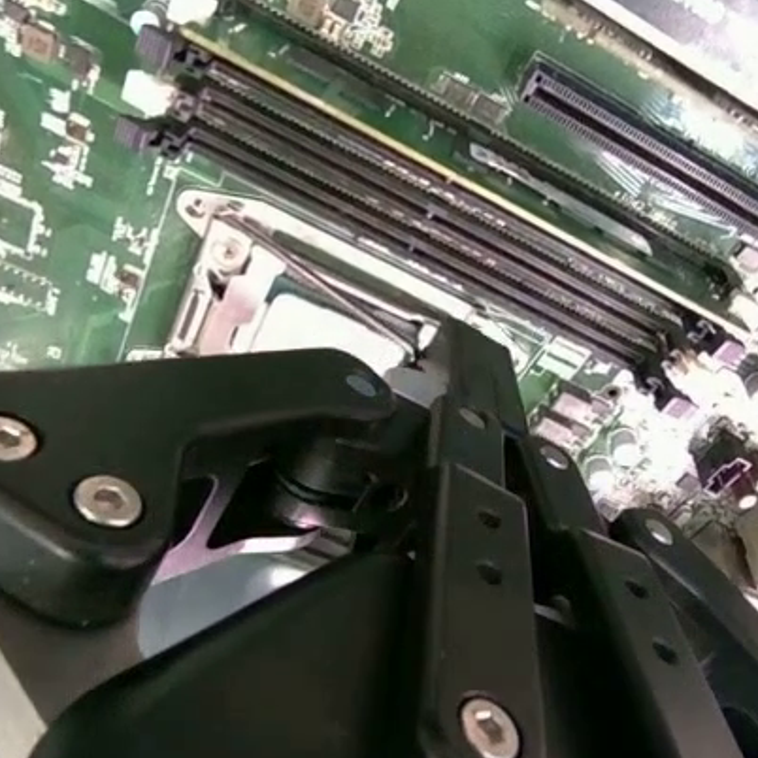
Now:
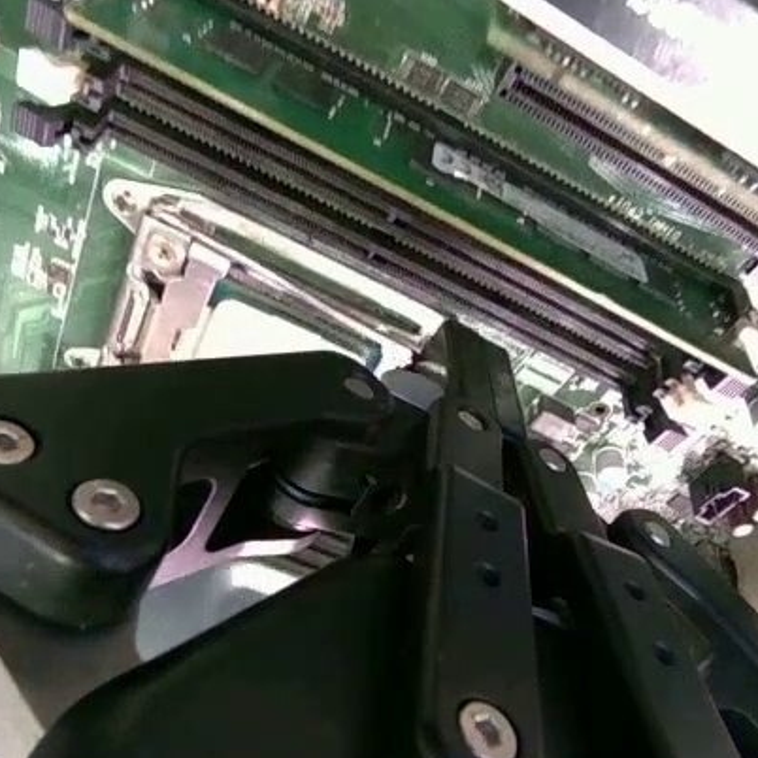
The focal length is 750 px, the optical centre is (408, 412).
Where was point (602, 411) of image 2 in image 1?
[614, 394]
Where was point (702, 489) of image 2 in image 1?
[708, 464]
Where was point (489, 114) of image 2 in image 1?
[512, 122]
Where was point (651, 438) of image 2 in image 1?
[661, 407]
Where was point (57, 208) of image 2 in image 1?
[134, 218]
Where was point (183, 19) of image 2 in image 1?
[263, 44]
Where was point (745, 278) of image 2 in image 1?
[734, 261]
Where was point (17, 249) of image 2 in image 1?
[95, 258]
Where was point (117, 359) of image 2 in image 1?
[178, 357]
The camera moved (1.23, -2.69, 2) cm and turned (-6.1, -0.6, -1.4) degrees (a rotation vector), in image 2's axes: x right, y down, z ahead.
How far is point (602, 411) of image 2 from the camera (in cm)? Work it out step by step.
In image 1: (614, 394)
Lens distortion: small
Without the rotation = (614, 394) rotated by (6.1, 0.6, 1.4) degrees = (626, 319)
Shift in y = 319 − 411 = -92 px
Pixels from centre = 319 − 412 = -93 px
Depth = (focal length × move down − pixels from centre × move ahead) / shift = (750 × (-2.69) − (-93) × 2) / (-92) = (-2017.5 − (-186)) / (-92) = -1831.5 / (-92) = 19.9 cm
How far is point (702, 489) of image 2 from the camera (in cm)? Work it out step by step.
In image 1: (708, 464)
Lens distortion: small
Without the rotation = (708, 464) rotated by (6.1, 0.6, 1.4) degrees = (716, 392)
Shift in y = 392 − 489 = -97 px
Pixels from centre = 392 − 412 = -20 px
Depth = (focal length × move down − pixels from centre × move ahead) / shift = (750 × (-2.69) − (-20) × 2) / (-97) = (-2017.5 − (-40)) / (-97) = -1977.5 / (-97) = 20.4 cm
